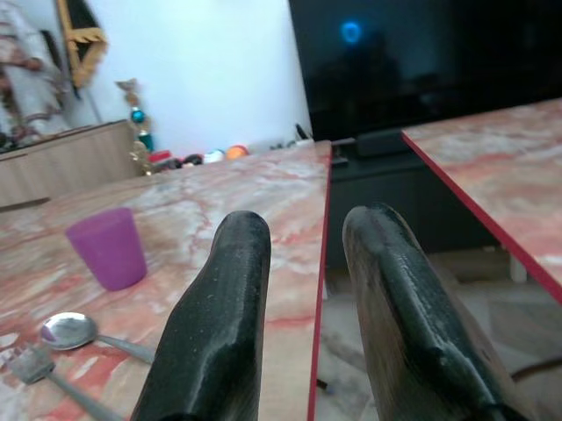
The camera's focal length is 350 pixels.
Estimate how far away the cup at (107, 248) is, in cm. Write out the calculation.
Physical size ≈ 8.8 cm
Opposite edges: (96, 215), (122, 288)
Size in the image = √((122 − 96)² + (288 − 215)²) = 77 px
Distance = focal length × physical size / size in the image = 350 × 8.8 / 77 = 40.0 cm
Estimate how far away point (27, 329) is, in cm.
36.0
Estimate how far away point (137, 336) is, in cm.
31.3
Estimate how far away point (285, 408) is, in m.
0.214
